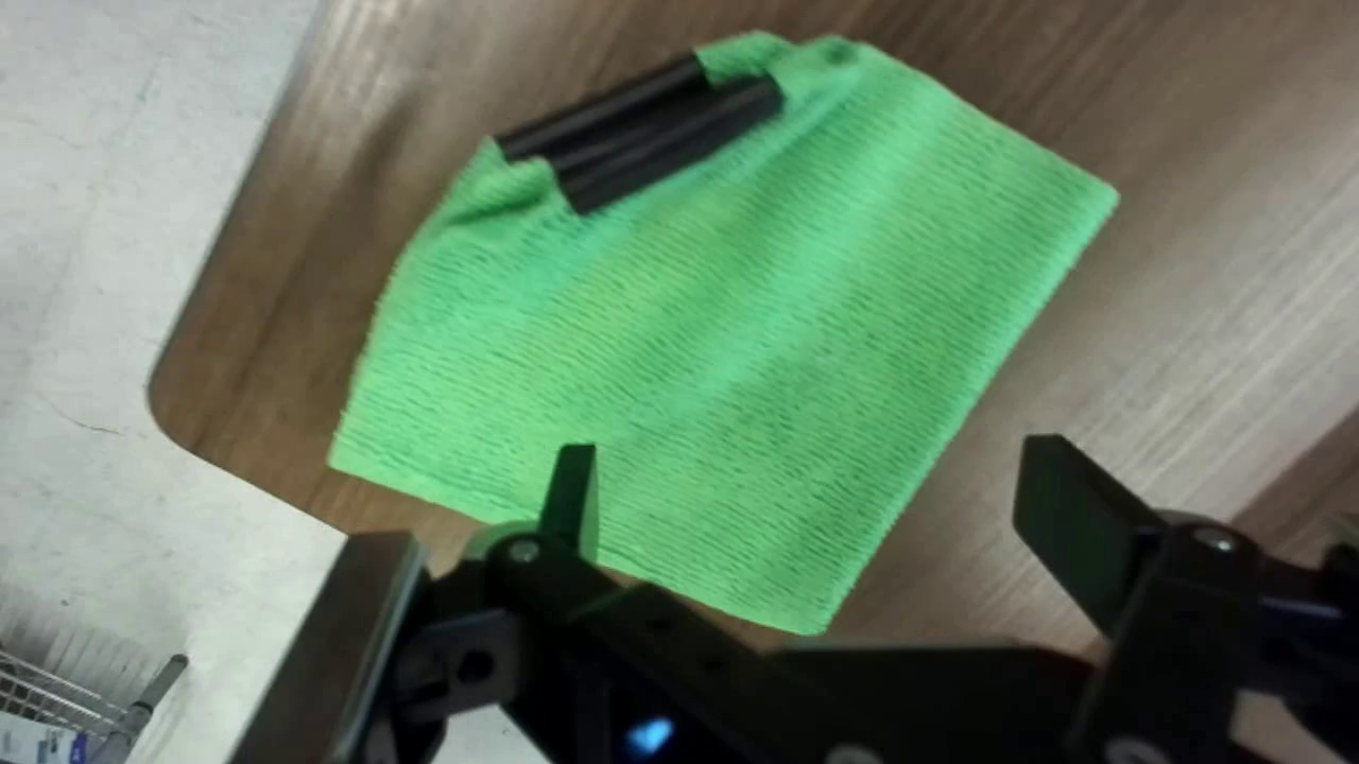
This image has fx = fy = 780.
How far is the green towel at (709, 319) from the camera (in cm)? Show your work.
True span ≈ 14.9 cm
Endpoints: (464, 171), (937, 456)
Apparent span = √((937 - 464)² + (456 - 171)²) = 552 px
Depth = focal length × true span / apparent span = 780 × 14.9 / 552 = 21.1 cm
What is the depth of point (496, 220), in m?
0.195
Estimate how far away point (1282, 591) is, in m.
0.113
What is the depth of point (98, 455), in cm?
99.5
